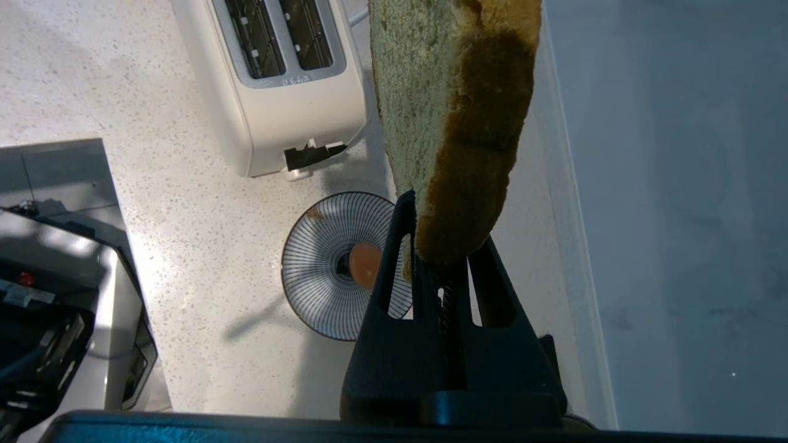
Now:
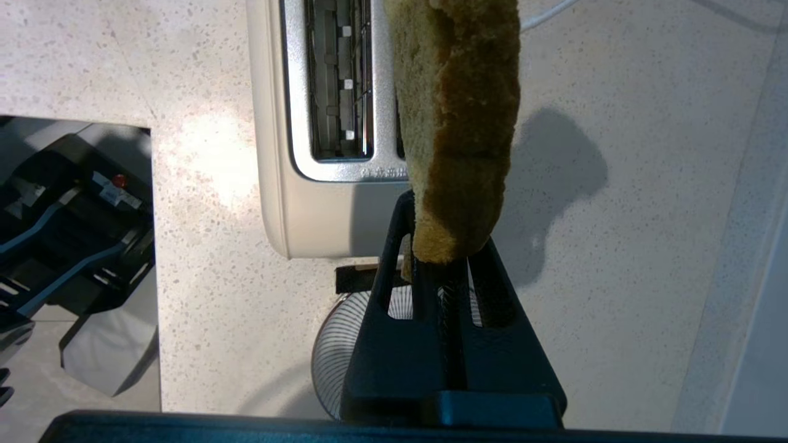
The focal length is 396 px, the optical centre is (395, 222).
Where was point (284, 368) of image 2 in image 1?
[260, 311]
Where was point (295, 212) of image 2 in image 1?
[246, 112]
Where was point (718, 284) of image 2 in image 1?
[547, 164]
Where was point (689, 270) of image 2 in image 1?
[525, 160]
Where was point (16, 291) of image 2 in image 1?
out of view
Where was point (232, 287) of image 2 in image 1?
[198, 252]
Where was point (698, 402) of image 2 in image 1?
[570, 251]
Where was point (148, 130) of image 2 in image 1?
[99, 140]
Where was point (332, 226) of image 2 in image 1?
[271, 117]
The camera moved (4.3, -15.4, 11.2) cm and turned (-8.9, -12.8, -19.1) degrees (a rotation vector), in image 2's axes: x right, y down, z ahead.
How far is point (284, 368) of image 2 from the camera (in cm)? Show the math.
In image 1: (260, 311)
Lens distortion: small
With the camera's turn undone = (260, 311) rotated by (8.9, 12.8, 19.1) degrees = (343, 215)
Parallax in y = 215 - 368 = -153 px
Pixels from centre = 215 - 222 = -7 px
Depth = (focal length × move down - pixels from centre × move ahead) / parallax = (396 × (-15.4) - (-7) × 11.2) / (-153) = (-6098.4 - (-78.4)) / (-153) = -6020 / (-153) = 39.3 cm
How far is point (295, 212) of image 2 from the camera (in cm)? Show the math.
In image 1: (246, 112)
Lens distortion: small
With the camera's turn undone = (246, 112) rotated by (8.9, 12.8, 19.1) degrees = (387, 20)
Parallax in y = 20 - 212 = -192 px
Pixels from centre = 20 - 222 = -202 px
Depth = (focal length × move down - pixels from centre × move ahead) / parallax = (396 × (-15.4) - (-202) × 11.2) / (-192) = (-6098.4 - (-2262.4)) / (-192) = -3836 / (-192) = 20.0 cm
